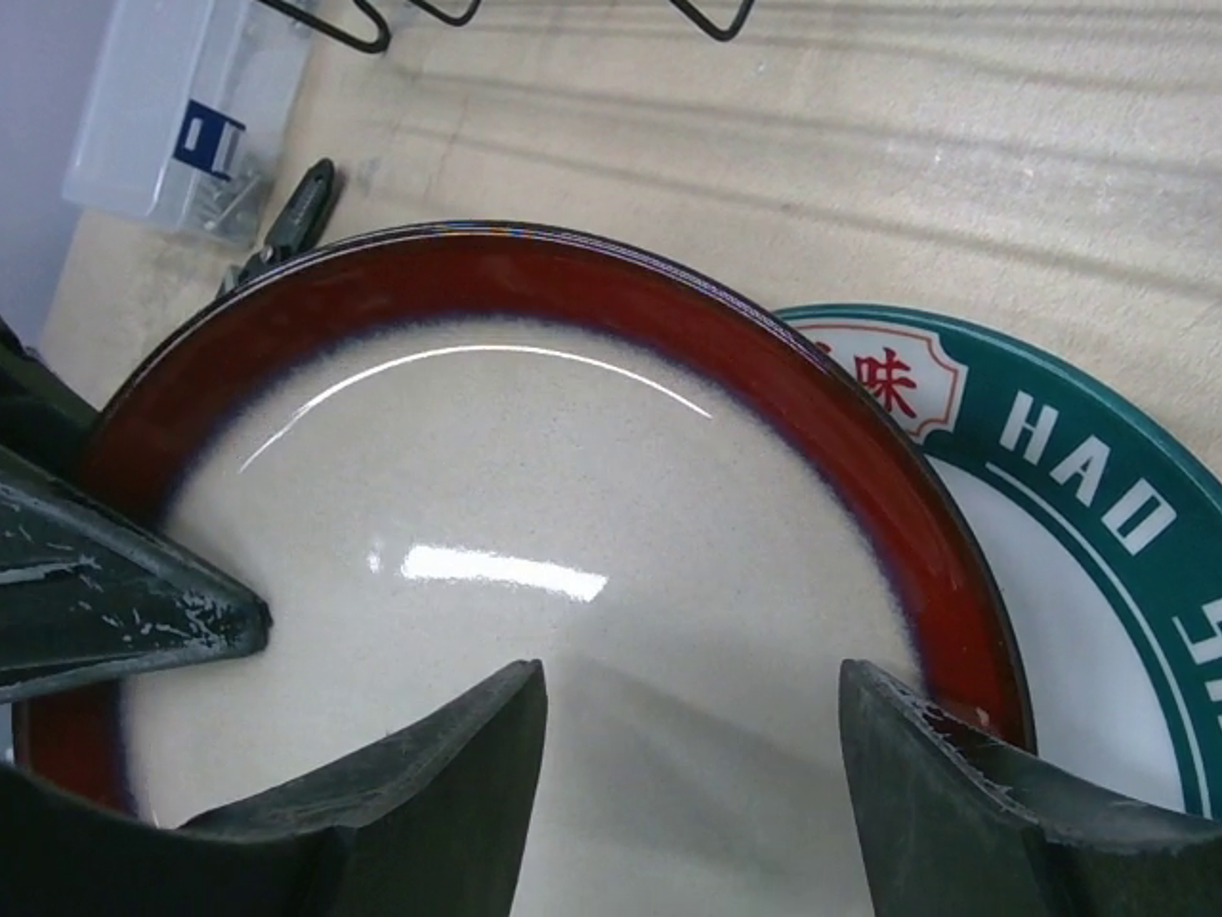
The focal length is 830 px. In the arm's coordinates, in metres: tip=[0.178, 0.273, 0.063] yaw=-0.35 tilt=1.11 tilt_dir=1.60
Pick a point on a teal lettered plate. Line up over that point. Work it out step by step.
Teal lettered plate: at (1198, 711)
Spot straight below the gripper: (715, 673)
Error right in the picture ≈ 0.074 m
Error up in the picture ≈ -0.007 m
Picture right, in the arm's axes = (cos(yaw), sin(yaw)) = (cos(-0.35), sin(-0.35)) = (0.939, -0.343)
Picture up, in the arm's axes = (-sin(yaw), cos(yaw)) = (0.343, 0.939)
Move = error right * picture right + error up * picture up = 0.074 * (0.939, -0.343) + (-0.007) * (0.343, 0.939) = (0.067, -0.032) m
Target = tip + move = (0.178, 0.273) + (0.067, -0.032) = (0.245, 0.241) m
Length of the move = sqrt(0.067^2 + (-0.032)^2) = 0.074 m
Lined up already (within 0.02 m)? 0.074 >= 0.02, so no
